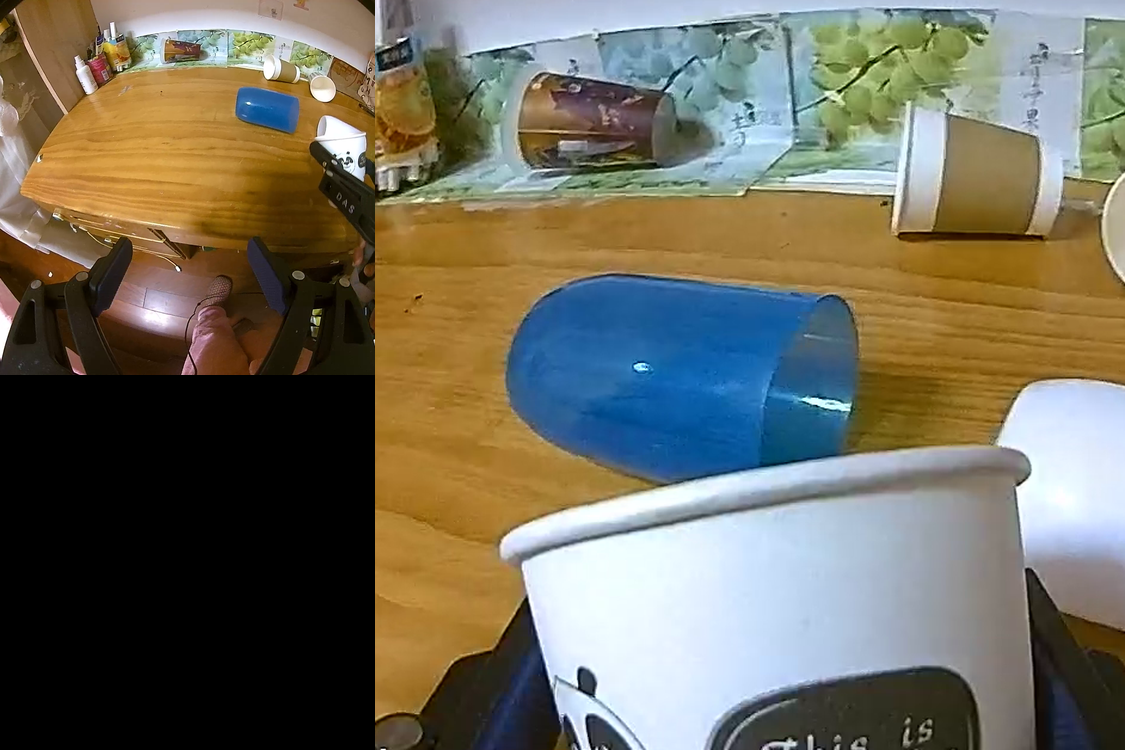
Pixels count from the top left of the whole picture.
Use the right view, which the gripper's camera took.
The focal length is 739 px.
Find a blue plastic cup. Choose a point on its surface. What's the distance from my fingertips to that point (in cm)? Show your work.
Where the fingertips would meet: pixel (797, 593), depth: about 12.9 cm
Blue plastic cup: pixel (671, 383), depth: about 20.0 cm
Ahead = object depth - fingertip depth = 20.0 - 12.9 = 7.1 cm
Right of the fingertips: about -3.4 cm
Down from the fingertips: about -3.8 cm
Total distance = sqrt(ahead^2 + right^2 + down^2) = sqrt(7.1^2 + (-3.4)^2 + (-3.8)^2) = 8.7 cm
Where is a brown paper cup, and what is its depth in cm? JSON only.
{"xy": [976, 176], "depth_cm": 34.1}
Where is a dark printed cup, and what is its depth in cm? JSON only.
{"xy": [594, 120], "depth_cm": 48.0}
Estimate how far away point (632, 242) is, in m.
0.41
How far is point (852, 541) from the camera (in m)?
0.07
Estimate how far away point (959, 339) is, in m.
0.30
